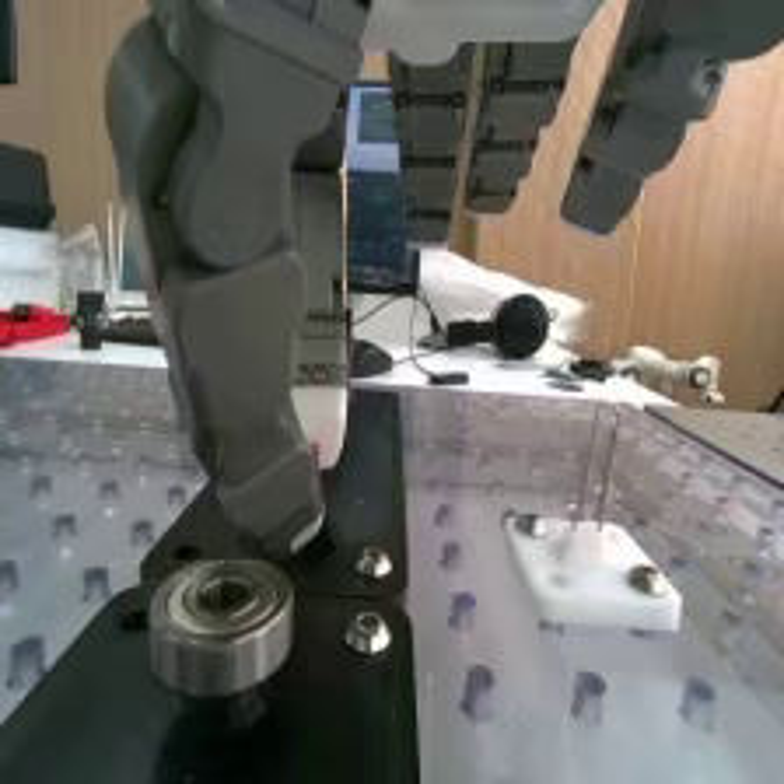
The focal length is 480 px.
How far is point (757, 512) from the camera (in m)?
0.198
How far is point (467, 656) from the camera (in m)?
0.113
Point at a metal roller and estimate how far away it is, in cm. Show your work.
Location: (218, 621)
Endpoints: (148, 633), (292, 633)
Apparent span = 292 − 148 = 144 px
Actual span ≈ 2.3 cm
Depth = focal length × actual span ÷ apparent span = 480 × 2.3 ÷ 144 = 7.7 cm
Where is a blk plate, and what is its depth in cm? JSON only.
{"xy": [351, 719], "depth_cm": 8.4}
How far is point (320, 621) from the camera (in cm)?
10.7
